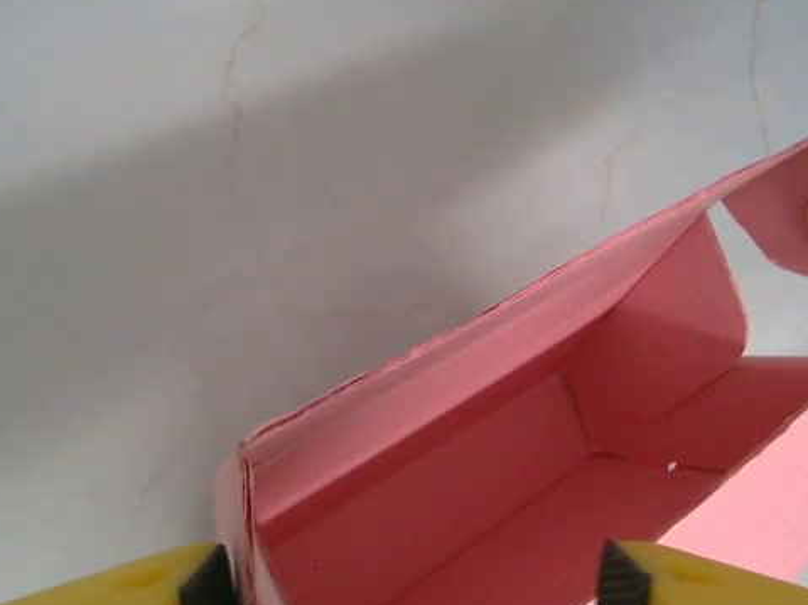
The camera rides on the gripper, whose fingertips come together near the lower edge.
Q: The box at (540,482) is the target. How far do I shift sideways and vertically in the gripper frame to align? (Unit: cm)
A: It's 4.8 cm right and 8.8 cm down.
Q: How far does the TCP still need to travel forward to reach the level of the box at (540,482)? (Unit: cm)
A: About 13.0 cm, forward only.
